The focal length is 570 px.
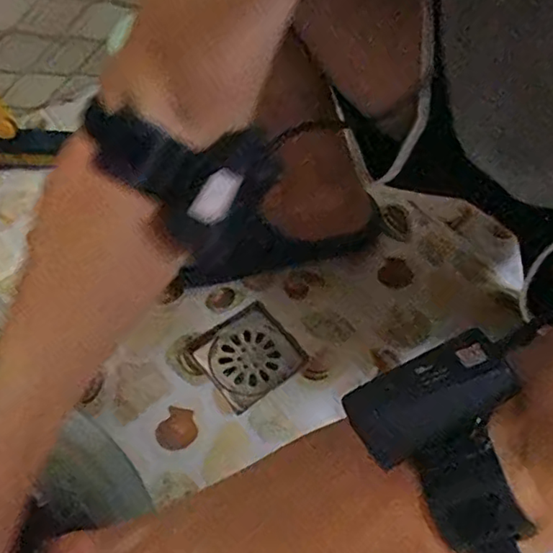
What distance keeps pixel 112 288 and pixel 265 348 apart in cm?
32.6

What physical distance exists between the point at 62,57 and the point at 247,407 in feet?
1.791

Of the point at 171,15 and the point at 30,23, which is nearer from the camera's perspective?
the point at 171,15

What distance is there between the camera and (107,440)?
44.3 centimetres

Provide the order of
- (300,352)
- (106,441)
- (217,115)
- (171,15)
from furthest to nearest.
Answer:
(300,352) > (106,441) > (217,115) > (171,15)

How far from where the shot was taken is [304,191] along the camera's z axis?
68.6 centimetres

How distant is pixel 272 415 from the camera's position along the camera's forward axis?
0.575m

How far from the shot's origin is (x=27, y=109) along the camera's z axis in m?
0.789

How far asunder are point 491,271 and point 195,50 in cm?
50.1

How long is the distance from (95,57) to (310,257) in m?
0.438

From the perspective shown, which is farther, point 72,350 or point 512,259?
point 512,259

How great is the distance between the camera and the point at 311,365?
61.1 centimetres

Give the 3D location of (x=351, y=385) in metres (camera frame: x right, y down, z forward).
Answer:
(0.077, 0.113, 0.594)

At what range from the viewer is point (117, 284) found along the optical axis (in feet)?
1.055

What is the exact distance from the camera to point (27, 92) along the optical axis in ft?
2.553

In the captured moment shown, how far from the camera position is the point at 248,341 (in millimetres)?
633

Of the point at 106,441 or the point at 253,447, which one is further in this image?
the point at 253,447

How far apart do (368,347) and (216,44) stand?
0.414 metres

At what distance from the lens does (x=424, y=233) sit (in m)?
0.697

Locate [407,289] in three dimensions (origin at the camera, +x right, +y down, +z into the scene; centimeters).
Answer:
(15.4, 1.5, 67.1)

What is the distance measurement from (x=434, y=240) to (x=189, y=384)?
33.8 centimetres

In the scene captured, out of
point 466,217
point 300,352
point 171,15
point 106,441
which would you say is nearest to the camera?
point 171,15

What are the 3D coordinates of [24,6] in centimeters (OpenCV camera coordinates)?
(-31.1, -33.4, 70.7)
